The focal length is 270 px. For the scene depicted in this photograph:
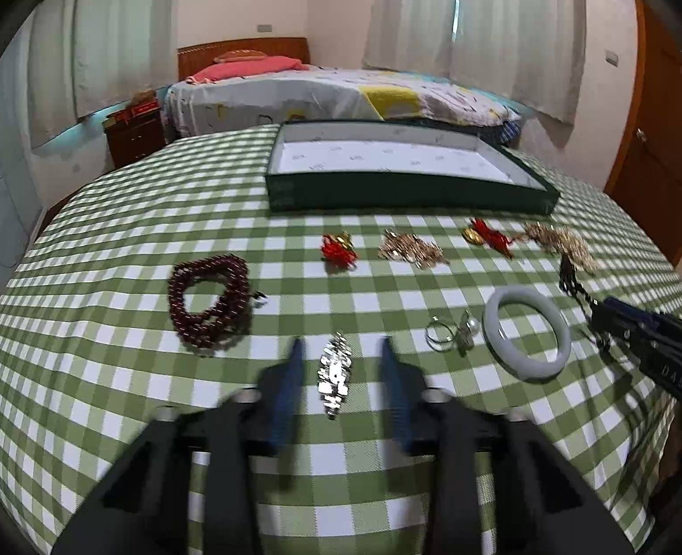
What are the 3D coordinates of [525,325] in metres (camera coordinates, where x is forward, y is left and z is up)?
(0.147, -0.120, -0.031)

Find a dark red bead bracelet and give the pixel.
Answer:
(207, 302)

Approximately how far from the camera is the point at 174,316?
0.133m

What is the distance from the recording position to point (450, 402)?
7.2cm

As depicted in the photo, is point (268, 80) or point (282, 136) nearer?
point (282, 136)

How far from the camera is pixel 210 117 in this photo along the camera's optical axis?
106.8cm

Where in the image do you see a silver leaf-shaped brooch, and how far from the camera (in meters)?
(336, 375), 0.124 meters

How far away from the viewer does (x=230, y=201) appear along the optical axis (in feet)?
0.786

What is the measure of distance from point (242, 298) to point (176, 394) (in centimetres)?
6.3

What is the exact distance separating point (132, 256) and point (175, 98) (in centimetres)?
202.6

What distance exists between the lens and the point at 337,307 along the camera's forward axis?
0.155 metres

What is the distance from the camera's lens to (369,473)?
91 millimetres

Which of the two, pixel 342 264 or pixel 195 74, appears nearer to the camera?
pixel 342 264

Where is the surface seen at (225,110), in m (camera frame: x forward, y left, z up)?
(0.938, 0.500, 0.716)

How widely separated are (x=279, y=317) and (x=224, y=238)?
0.302 ft

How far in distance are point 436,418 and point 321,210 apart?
193mm

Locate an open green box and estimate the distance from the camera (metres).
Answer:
(409, 198), 0.231 metres

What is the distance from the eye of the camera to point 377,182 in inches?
8.49

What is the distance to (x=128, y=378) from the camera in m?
0.109
